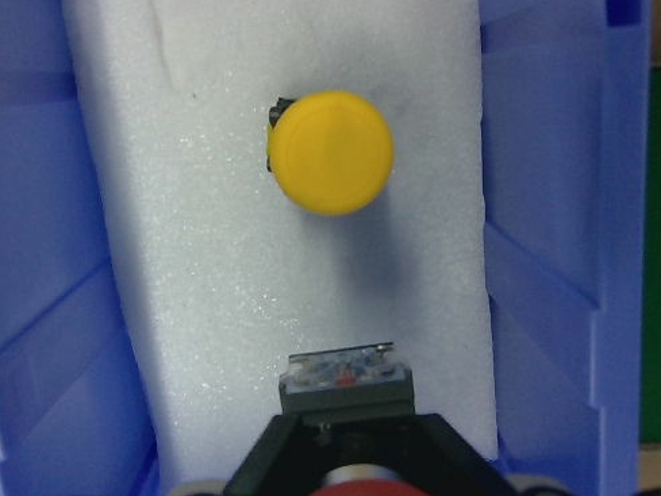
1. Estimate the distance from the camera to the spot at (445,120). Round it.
27 centimeters
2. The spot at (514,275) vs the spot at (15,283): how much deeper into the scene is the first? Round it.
3 centimeters
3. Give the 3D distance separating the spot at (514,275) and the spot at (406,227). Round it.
6 centimeters
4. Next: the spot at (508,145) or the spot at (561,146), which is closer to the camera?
the spot at (561,146)
